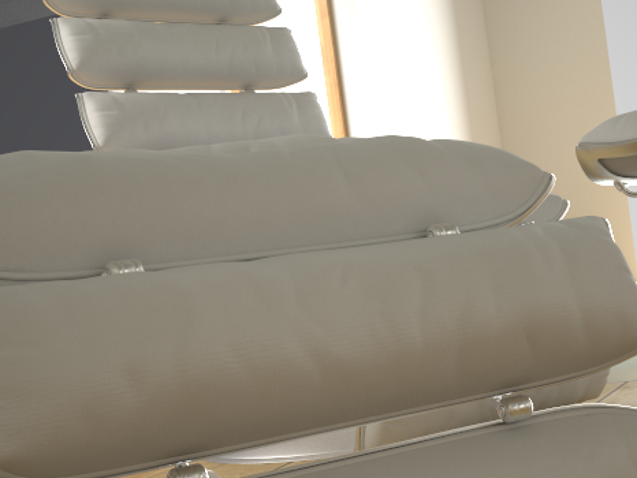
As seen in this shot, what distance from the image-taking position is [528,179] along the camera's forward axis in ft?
3.54

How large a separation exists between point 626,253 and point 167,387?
6812 mm

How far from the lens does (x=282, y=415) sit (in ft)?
2.71

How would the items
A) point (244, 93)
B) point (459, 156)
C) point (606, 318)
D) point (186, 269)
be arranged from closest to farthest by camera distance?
point (186, 269) < point (606, 318) < point (459, 156) < point (244, 93)

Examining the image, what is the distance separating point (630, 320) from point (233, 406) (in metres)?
0.36

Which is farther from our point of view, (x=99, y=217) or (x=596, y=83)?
(x=596, y=83)

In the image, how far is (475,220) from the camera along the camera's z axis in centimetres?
105

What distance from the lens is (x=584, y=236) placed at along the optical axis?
976mm

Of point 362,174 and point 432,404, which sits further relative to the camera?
point 362,174

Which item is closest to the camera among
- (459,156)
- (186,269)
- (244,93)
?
(186,269)

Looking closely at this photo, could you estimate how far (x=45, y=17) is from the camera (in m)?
3.81

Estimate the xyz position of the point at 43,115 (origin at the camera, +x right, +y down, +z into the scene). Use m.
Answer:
(-0.84, -0.38, 3.73)

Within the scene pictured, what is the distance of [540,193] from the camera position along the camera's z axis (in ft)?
3.56

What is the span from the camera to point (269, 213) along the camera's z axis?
952 mm

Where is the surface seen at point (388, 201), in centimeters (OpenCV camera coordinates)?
(6, -3, 101)

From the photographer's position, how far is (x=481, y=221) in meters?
1.05

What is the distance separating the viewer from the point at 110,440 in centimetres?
76

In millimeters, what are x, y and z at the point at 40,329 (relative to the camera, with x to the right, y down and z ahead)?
(-170, 56, 750)

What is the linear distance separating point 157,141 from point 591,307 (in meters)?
1.43

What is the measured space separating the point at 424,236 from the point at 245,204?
17 centimetres

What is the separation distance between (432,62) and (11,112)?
3429 mm

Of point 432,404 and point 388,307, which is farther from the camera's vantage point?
point 432,404

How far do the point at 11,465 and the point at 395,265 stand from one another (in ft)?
1.00
